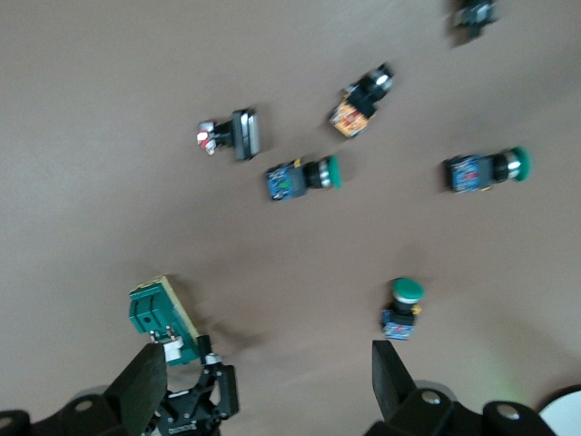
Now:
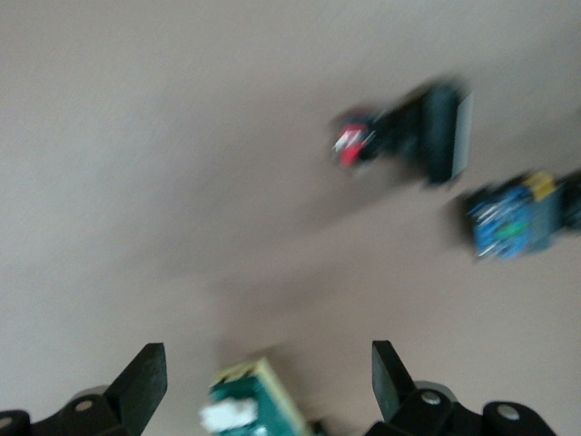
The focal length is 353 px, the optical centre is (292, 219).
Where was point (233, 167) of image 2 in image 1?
[146, 149]
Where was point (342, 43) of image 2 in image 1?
[202, 87]
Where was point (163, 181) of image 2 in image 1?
[105, 155]
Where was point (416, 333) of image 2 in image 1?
[257, 258]
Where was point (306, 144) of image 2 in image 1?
[186, 138]
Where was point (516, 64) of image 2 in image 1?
[287, 104]
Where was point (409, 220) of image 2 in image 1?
[245, 184]
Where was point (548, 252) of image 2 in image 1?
[322, 206]
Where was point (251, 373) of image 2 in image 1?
[155, 283]
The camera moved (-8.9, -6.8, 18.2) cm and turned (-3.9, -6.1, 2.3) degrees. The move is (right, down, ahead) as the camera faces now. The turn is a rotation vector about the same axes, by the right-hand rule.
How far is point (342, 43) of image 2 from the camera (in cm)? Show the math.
In image 1: (202, 87)
Lens distortion: small
Corrected for the turn = (202, 87) rotated by (3.9, 6.1, -2.3) degrees = (234, 65)
Disparity in x = 234 - 342 = -108 px
Pixels from centre = 234 - 292 = -58 px
Depth = (focal length · move right - pixels from centre · move ahead) / disparity = (353 · (-8.9) - (-58) · 18.2) / (-108) = (-3141.7 - (-1055.6)) / (-108) = -2086.1 / (-108) = 19.3 cm
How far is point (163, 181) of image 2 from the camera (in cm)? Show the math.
In image 1: (105, 155)
Lens distortion: small
Corrected for the turn = (105, 155) rotated by (3.9, 6.1, -2.3) degrees = (146, 140)
Disparity in y = 140 - 181 = -41 px
Pixels from centre = 140 - 219 = -79 px
Depth = (focal length · move down - pixels from centre · move ahead) / disparity = (353 · (-6.8) - (-79) · 18.2) / (-41) = (-2400.4 - (-1437.8)) / (-41) = -962.6 / (-41) = 23.5 cm
